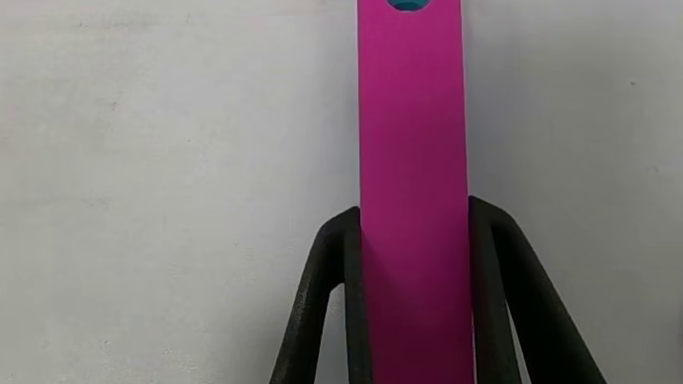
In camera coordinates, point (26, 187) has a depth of 0.15 meters.
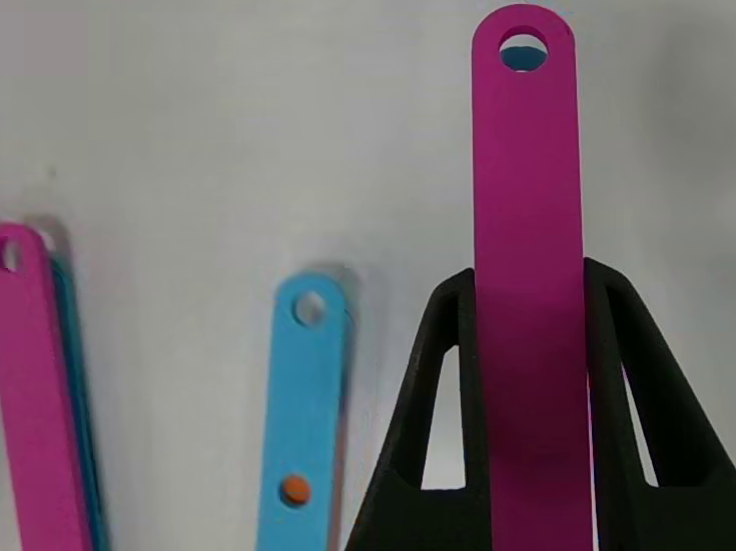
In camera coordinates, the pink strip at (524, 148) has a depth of 0.12 meters.
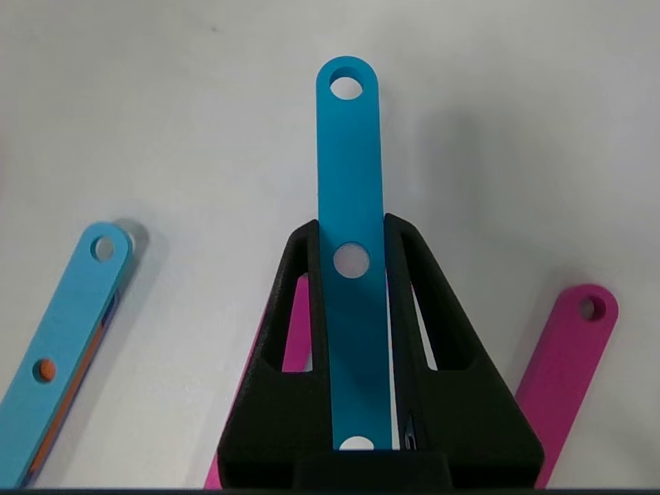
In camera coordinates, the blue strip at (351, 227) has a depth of 0.13 meters.
